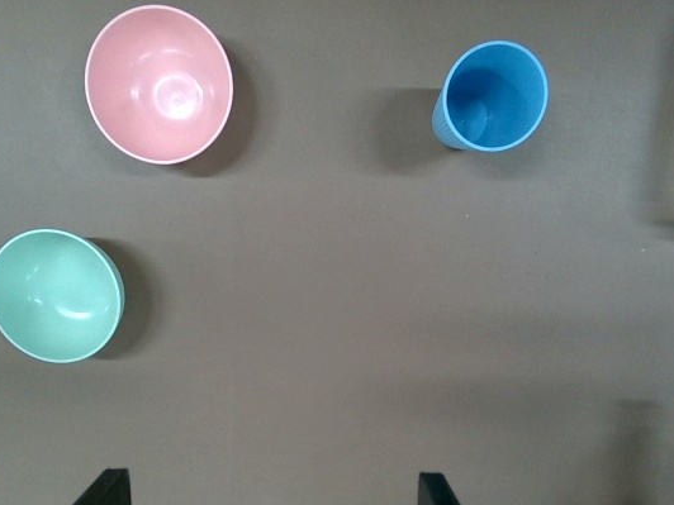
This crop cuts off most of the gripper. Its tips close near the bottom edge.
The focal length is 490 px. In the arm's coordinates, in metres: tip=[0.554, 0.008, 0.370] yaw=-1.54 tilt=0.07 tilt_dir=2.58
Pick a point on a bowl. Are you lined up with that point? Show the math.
Bowl: at (160, 87)
Where the gripper would land: (310, 300)
Offset right in the image ~ -0.145 m
Offset up in the image ~ 0.218 m
Image right, in the arm's axes = (cos(yaw), sin(yaw)) = (cos(-1.54), sin(-1.54)) = (0.031, -1.000)
Image up, in the arm's axes = (-sin(yaw), cos(yaw)) = (1.000, 0.031)
Move = offset right * image right + offset up * image up = -0.145 * (0.031, -1.000) + 0.218 * (1.000, 0.031) = (0.214, 0.152) m
New position = tip + move = (0.554, 0.008) + (0.214, 0.152) = (0.768, 0.160) m
Length of the move = sqrt(0.214**2 + 0.152**2) = 0.262 m
Lined up (within 0.02 m)? 0.262 >= 0.02, so no
